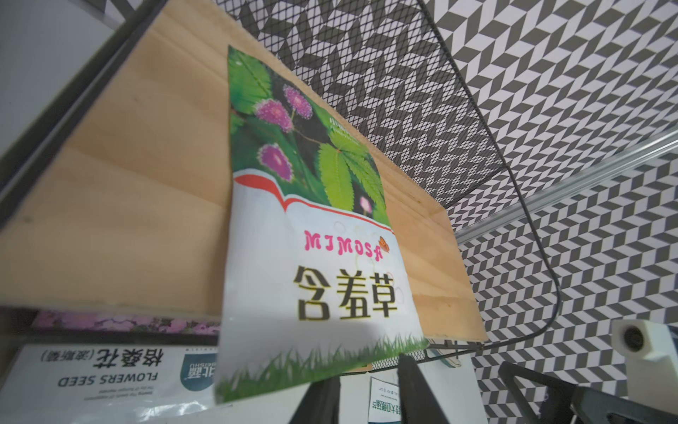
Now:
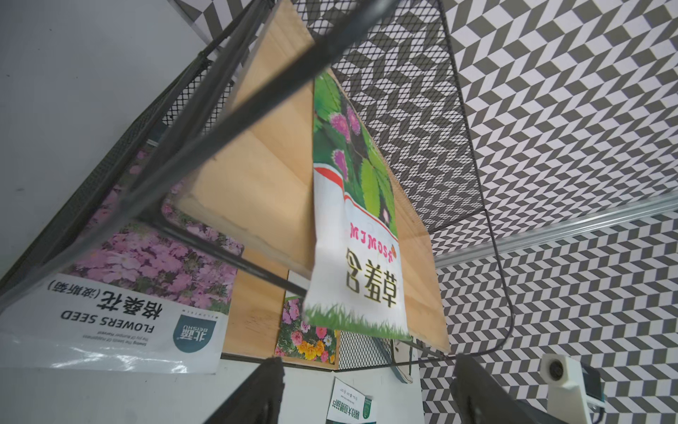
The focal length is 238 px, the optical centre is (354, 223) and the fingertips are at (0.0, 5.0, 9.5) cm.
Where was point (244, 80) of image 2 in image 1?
[99, 97]
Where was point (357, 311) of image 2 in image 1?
[327, 345]
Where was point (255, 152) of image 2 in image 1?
[119, 187]
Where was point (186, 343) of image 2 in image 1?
[195, 381]
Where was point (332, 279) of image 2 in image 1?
[265, 323]
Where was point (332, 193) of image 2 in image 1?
[257, 205]
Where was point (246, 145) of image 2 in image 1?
[99, 181]
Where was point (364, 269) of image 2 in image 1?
[334, 283]
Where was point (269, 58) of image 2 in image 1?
[149, 59]
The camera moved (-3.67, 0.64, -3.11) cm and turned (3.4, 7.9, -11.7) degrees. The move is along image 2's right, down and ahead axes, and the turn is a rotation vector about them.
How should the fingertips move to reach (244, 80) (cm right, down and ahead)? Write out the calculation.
Match in image 1: (99, 97)
Lens distortion: small
Corrected for the turn = (99, 97) rotated by (-3.4, -7.9, 11.7) degrees = (65, 37)
Disparity in x = 65 - 244 = -179 px
Pixels from centre = 65 - 354 = -289 px
Depth = (focal length * move right - pixels from centre * move ahead) / disparity = (238 * (-3.67) - (-289) * (-3.11)) / (-179) = (-873.46 - 898.79) / (-179) = -1772.25 / (-179) = 9.9 cm
Right of the camera ~ -4.6 cm
Down from the camera ~ -5.6 cm
From the fingertips = (right, down, depth) - fingertips = (-4.6, -5.6, 9.9) - (0.0, 5.0, 9.5) = (-4.6, -10.6, 0.4) cm
If I closed now, would that point be between the fingertips? no
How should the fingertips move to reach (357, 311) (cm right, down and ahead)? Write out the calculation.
Match in image 1: (327, 345)
Lens distortion: small
Corrected for the turn = (327, 345) rotated by (-3.4, -7.9, 11.7) degrees = (264, 356)
Disparity in x = 264 - 357 = -93 px
Pixels from centre = 264 - 354 = -90 px
Depth = (focal length * move right - pixels from centre * move ahead) / disparity = (238 * (-3.67) - (-90) * (-3.11)) / (-93) = (-873.46 - 279.9) / (-93) = -1153.36 / (-93) = 12.4 cm
Right of the camera ~ 0.1 cm
Down from the camera ~ 4.3 cm
From the fingertips = (right, down, depth) - fingertips = (0.1, 4.3, 12.4) - (0.0, 5.0, 9.5) = (0.1, -0.7, 2.9) cm
If I closed now, would that point be between the fingertips? no
